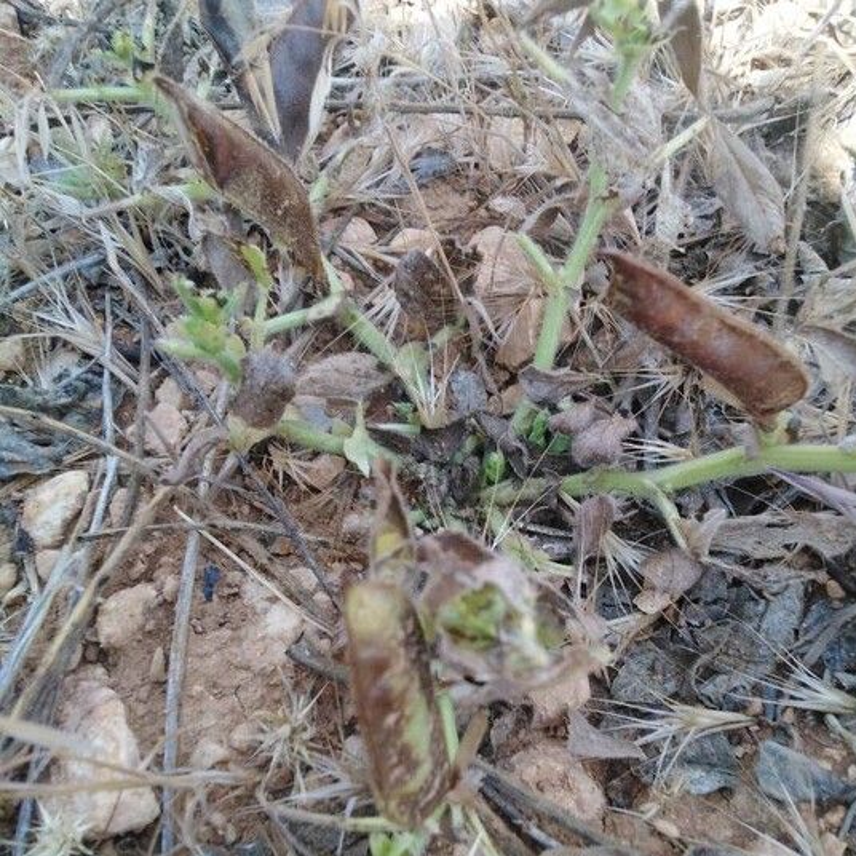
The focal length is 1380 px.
Hey, how wide's the small rock at pixel (101, 745) in centimetres? Just the number.

1.6

Looking at the green stem at pixel (574, 269), how wide is it in centimetres? Just the number.

0.4

Which is nearer to us in this shot, the small branch at pixel (730, 470) or the dried seed pod at pixel (395, 701)?

dried seed pod

Estimate the dried seed pod at pixel (395, 701)'s real width, not how big it looks in the image. Use centimetres. Just the number.

1.1

Report the point-to-point distance between the dried seed pod at pixel (395, 701) and the small branch at pixel (730, 470). Use centimetres. Just the number.

8.3

